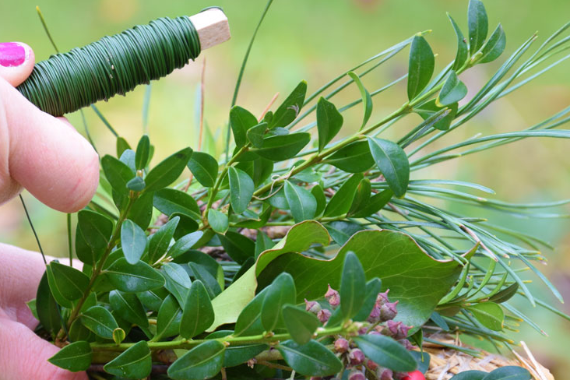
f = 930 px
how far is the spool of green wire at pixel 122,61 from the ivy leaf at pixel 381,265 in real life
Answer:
0.13 meters
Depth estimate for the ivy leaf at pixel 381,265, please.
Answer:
0.34 meters
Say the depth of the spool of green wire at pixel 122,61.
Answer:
0.38 meters
